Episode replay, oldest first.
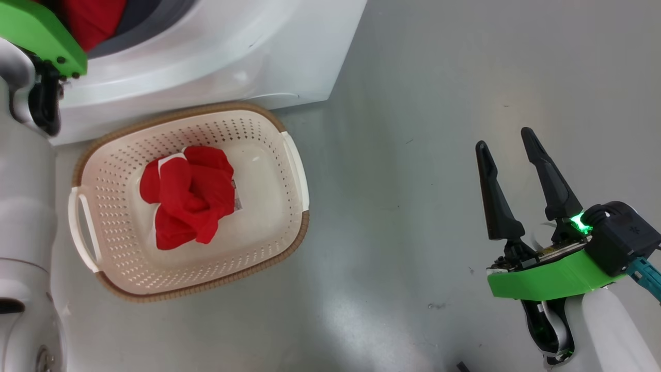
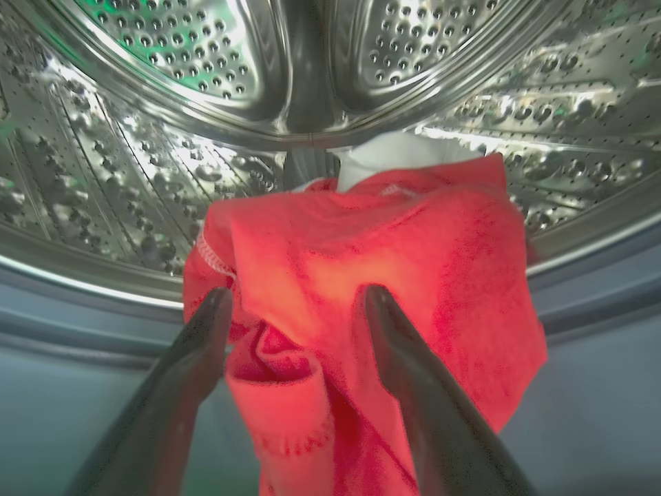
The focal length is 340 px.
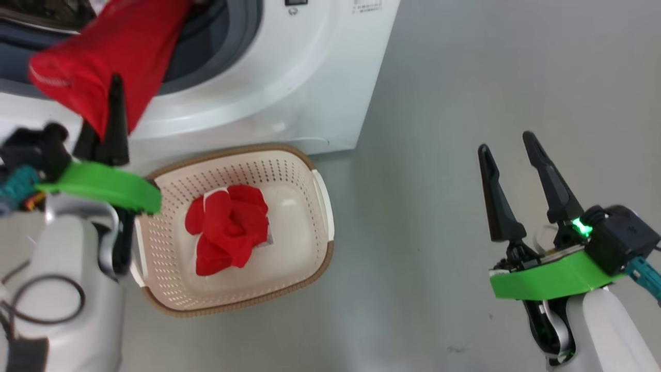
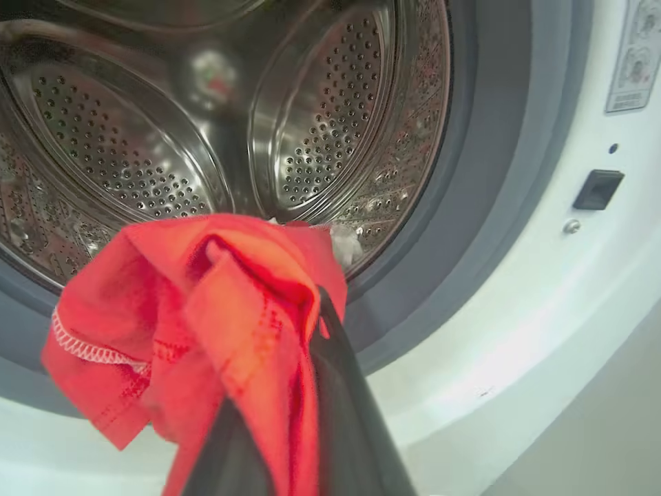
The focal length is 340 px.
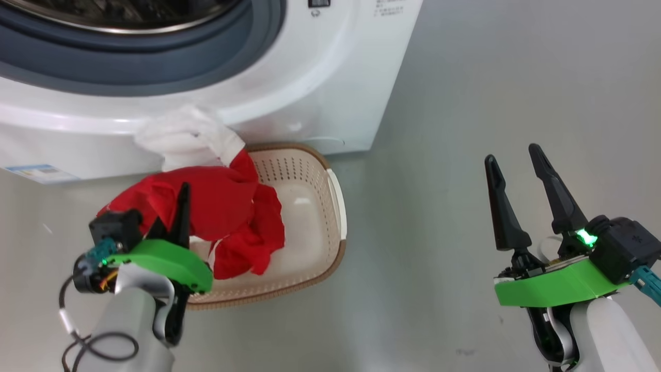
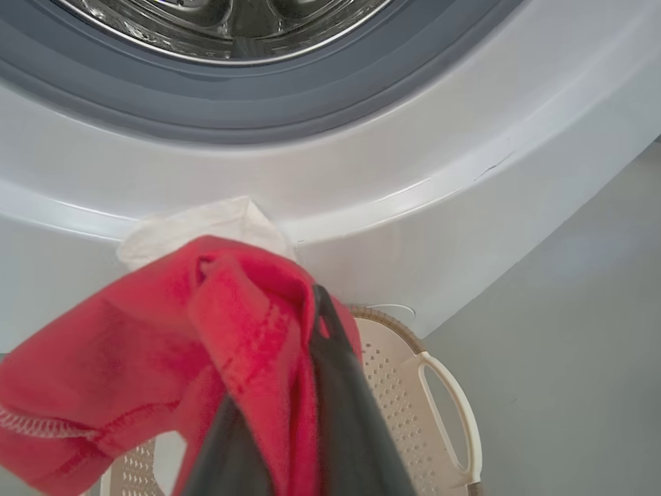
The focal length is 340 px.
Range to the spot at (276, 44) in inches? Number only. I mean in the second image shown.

12.8

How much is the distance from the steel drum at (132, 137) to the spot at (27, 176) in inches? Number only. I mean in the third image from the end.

5.2

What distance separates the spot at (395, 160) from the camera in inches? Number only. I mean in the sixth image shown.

9.4

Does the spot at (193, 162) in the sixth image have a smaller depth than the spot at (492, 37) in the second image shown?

yes

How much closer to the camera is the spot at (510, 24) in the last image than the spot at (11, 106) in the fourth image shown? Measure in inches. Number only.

7.1

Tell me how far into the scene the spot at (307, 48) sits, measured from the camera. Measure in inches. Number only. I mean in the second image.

13.1

